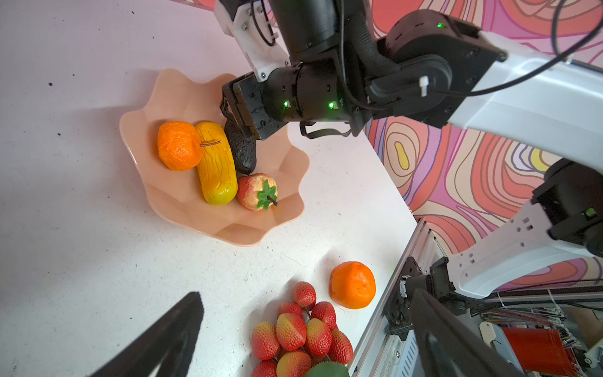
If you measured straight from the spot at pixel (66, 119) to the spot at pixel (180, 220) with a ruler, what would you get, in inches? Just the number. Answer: 7
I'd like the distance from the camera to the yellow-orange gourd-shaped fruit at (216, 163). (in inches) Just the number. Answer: 11
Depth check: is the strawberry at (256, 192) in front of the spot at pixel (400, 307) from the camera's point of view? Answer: Yes
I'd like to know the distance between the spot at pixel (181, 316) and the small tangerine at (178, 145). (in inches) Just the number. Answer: 9
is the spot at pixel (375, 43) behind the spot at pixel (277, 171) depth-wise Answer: No
